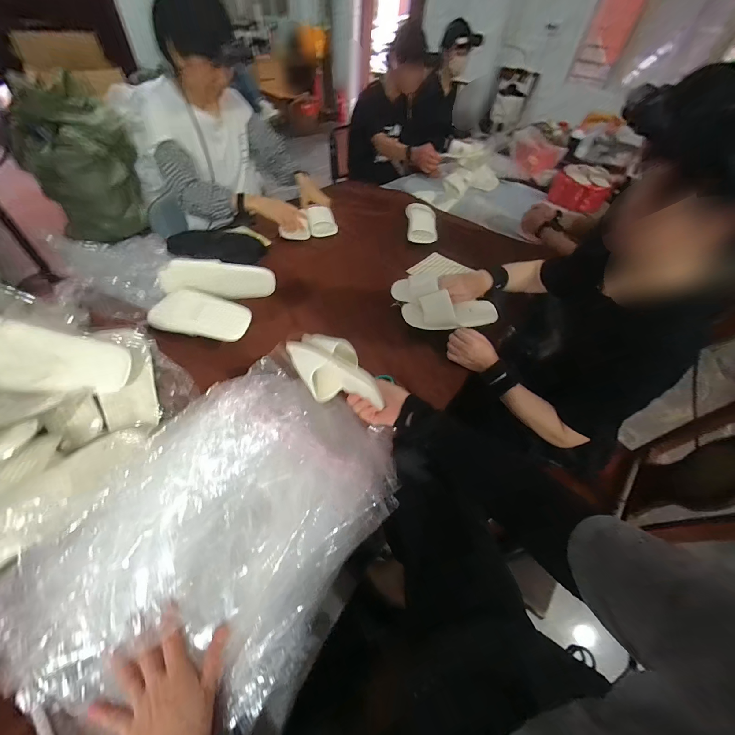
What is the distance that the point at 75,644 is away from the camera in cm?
37.2

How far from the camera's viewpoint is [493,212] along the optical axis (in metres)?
1.535

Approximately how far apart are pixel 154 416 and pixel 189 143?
96.2cm

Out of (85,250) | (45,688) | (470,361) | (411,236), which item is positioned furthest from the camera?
(411,236)

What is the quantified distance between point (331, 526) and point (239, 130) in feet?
4.394

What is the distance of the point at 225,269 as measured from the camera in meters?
0.760

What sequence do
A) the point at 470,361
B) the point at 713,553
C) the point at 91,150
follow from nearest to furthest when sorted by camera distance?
the point at 470,361
the point at 713,553
the point at 91,150

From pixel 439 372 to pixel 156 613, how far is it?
0.608m

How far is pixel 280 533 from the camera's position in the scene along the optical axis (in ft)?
1.467

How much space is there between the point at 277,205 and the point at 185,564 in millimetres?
958

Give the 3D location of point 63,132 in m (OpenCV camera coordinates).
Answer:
(-1.755, -1.358, 1.797)

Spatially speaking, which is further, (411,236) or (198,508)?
(411,236)

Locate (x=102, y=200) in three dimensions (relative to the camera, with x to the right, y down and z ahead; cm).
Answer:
(-175.8, -110.9, 206.2)

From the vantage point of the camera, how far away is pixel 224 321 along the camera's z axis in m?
0.677

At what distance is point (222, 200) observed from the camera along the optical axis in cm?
99.3

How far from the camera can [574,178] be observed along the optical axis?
158.8 centimetres

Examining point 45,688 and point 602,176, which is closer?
point 45,688

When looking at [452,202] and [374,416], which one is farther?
[452,202]

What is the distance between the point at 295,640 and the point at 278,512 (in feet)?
0.508

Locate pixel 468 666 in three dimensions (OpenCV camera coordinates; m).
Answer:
(0.136, 0.403, 0.420)

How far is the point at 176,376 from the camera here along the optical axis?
601 mm

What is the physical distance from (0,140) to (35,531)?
6.947ft

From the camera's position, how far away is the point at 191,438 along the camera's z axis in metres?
0.476
